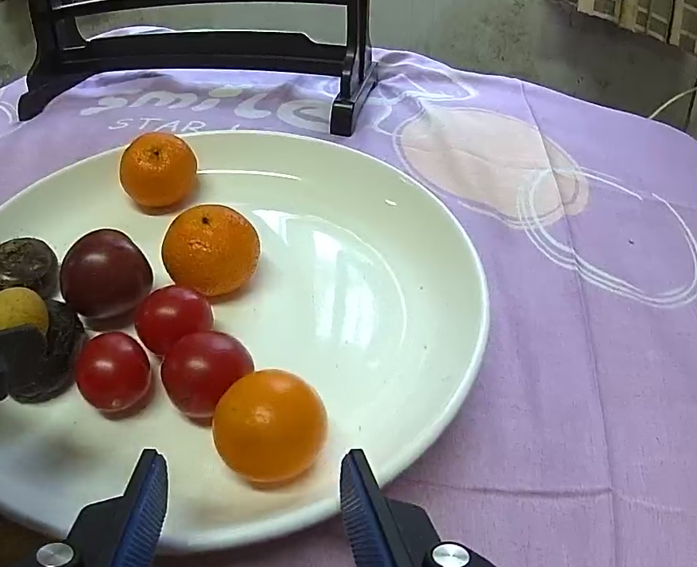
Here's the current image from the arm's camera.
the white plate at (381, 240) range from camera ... 25 cm
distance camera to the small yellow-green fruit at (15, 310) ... 14 cm
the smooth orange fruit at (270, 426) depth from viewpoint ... 14 cm
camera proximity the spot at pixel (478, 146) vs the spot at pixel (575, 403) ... the spot at pixel (575, 403)
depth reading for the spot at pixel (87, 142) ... 35 cm
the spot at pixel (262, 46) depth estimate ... 43 cm
